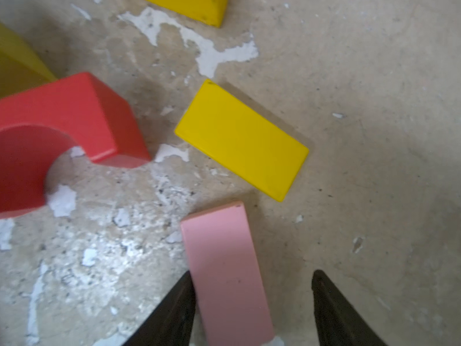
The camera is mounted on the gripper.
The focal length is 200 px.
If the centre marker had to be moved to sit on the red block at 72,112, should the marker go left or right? left
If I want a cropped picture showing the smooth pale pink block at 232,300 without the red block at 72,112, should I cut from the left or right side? left
